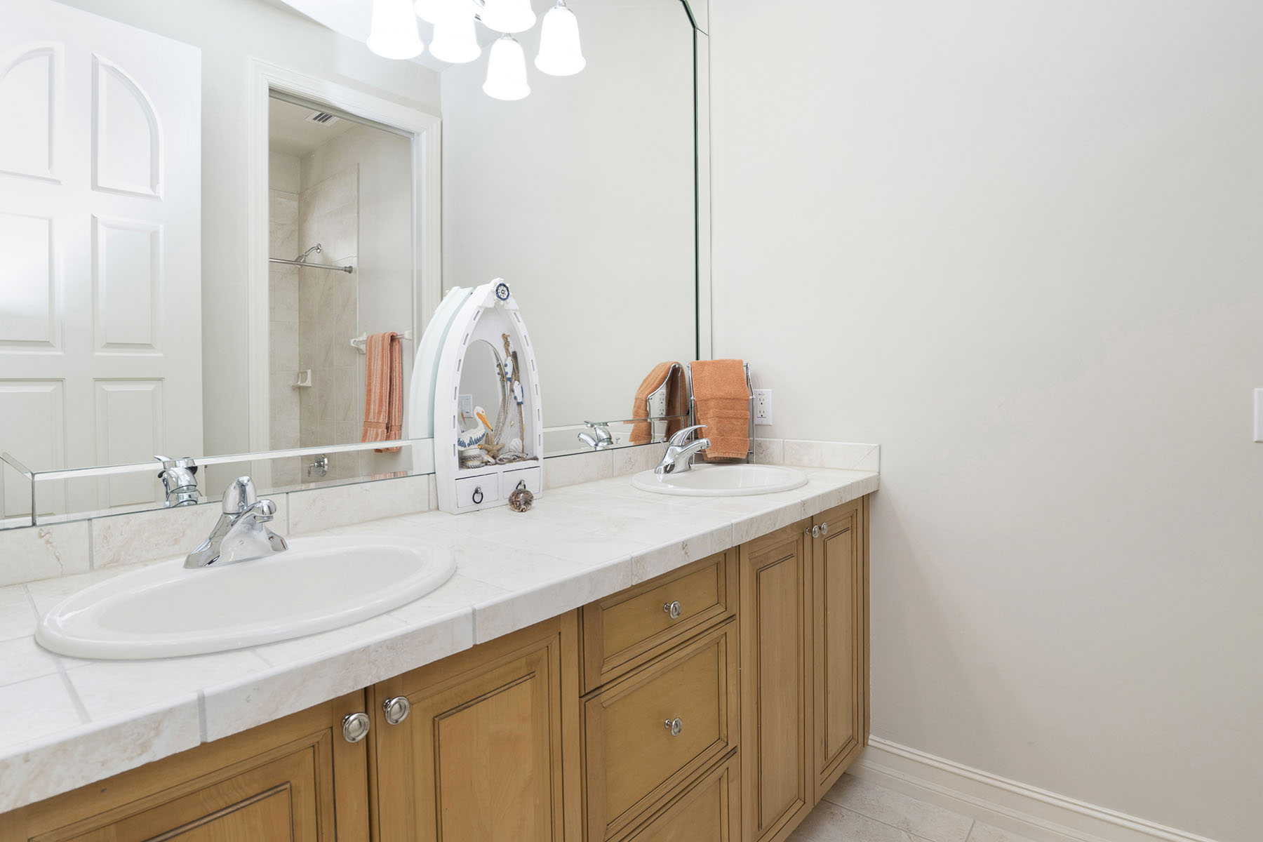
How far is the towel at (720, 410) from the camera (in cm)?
154.5
